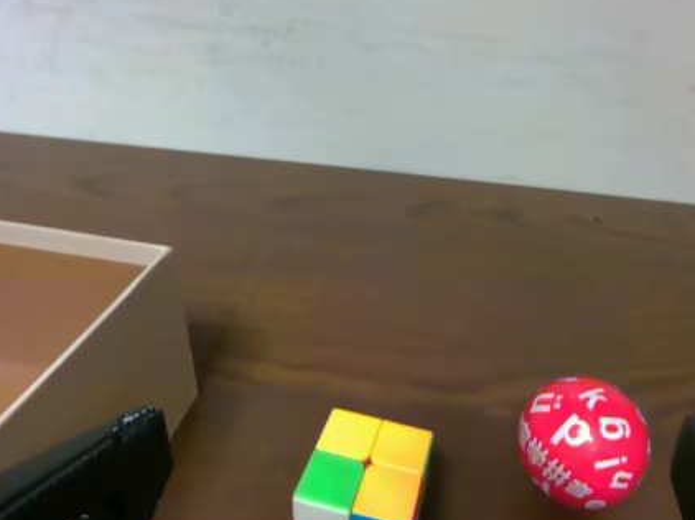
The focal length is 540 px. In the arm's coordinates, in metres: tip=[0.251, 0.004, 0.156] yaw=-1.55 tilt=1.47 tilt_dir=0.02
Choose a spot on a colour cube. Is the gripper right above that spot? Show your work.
Colour cube: at (358, 496)
Spot straight below the gripper: below the picture
Error right in the picture: about -0.018 m
Error up in the picture: about 0.071 m
Picture right, in the arm's axes = (cos(yaw), sin(yaw)) = (cos(-1.55), sin(-1.55)) = (0.021, -1.000)
Picture up, in the arm's axes = (-sin(yaw), cos(yaw)) = (1.000, 0.021)
Move = error right * picture right + error up * picture up = -0.018 * (0.021, -1.000) + 0.071 * (1.000, 0.021) = (0.071, 0.019) m
Goal = tip + move = (0.251, 0.004) + (0.071, 0.019) = (0.322, 0.023) m
Length of the move = sqrt(0.071^2 + 0.019^2) = 0.073 m
Lined up (within 0.02 m)? 0.073 >= 0.02, so no
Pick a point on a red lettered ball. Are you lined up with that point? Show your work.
Red lettered ball: at (585, 443)
Spot straight below the gripper: below the picture
Error right in the picture: about 0.082 m
Error up in the picture: about 0.102 m
Picture right, in the arm's axes = (cos(yaw), sin(yaw)) = (cos(-1.55), sin(-1.55)) = (0.021, -1.000)
Picture up, in the arm's axes = (-sin(yaw), cos(yaw)) = (1.000, 0.021)
Move = error right * picture right + error up * picture up = 0.082 * (0.021, -1.000) + 0.102 * (1.000, 0.021) = (0.104, -0.080) m
Goal = tip + move = (0.251, 0.004) + (0.104, -0.080) = (0.355, -0.076) m
Length of the move = sqrt(0.104^2 + (-0.080)^2) = 0.131 m
Lined up (within 0.02 m)? 0.131 >= 0.02, so no
